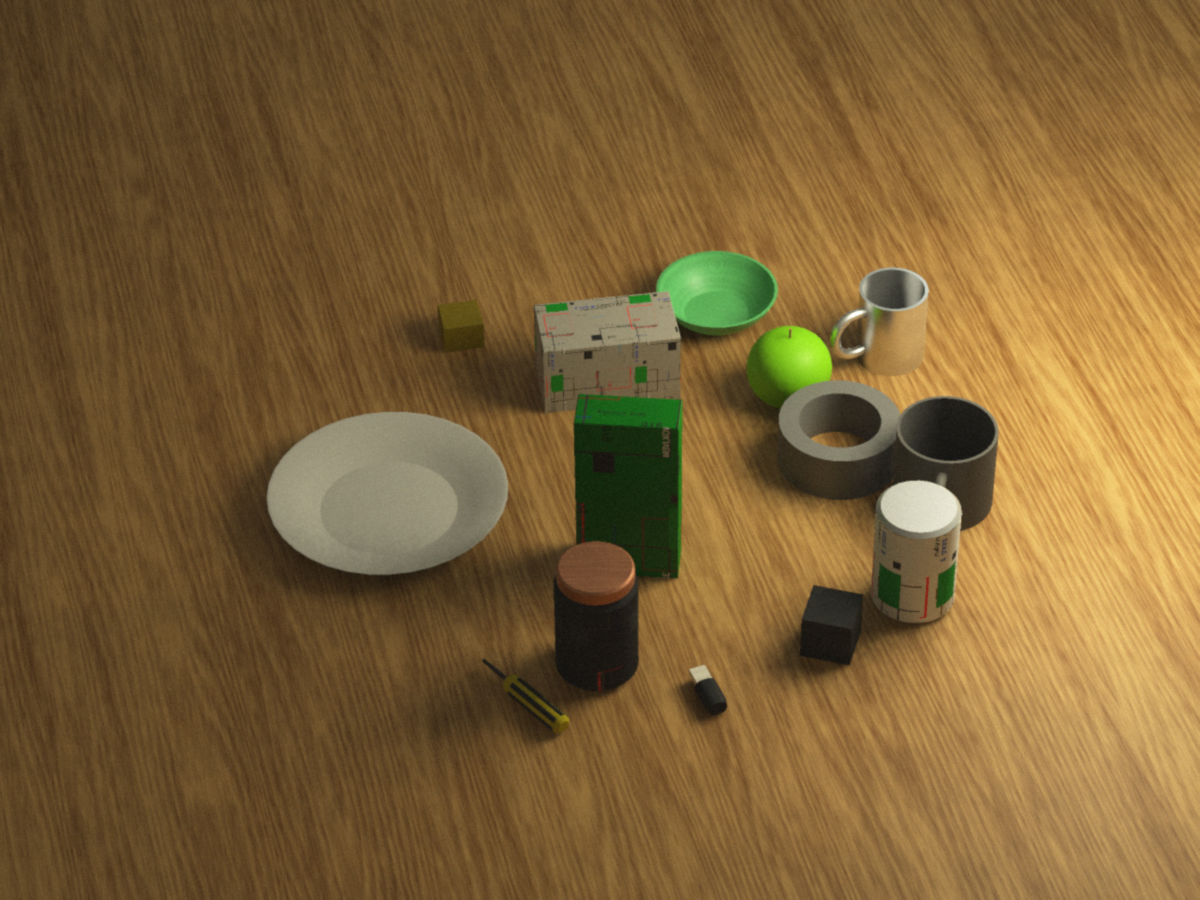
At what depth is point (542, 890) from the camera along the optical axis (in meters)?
2.72

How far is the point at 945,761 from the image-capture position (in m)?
2.83

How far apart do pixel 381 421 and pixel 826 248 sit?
0.51 metres

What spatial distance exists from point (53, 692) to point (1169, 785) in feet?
3.14

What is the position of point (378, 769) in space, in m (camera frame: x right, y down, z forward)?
(-0.187, 0.270, 2.826)

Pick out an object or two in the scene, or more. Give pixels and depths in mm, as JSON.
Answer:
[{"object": "mug", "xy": [887, 323], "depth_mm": 3156}, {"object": "screwdriver", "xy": [533, 701], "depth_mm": 2859}]

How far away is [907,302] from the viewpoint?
126.45 inches

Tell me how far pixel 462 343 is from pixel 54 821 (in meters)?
0.68

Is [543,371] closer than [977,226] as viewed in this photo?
Yes

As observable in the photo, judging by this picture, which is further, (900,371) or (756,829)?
(900,371)

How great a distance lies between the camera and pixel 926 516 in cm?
289.0

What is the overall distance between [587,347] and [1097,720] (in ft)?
1.98

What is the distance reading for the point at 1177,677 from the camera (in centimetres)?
289.5

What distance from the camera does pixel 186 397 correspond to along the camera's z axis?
3.19 metres

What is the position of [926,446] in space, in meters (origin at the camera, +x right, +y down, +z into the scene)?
(0.301, -0.003, 3.081)

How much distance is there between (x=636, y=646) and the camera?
288.2cm

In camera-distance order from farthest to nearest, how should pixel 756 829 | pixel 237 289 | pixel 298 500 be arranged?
pixel 237 289 > pixel 298 500 > pixel 756 829

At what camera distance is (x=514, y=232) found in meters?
3.37
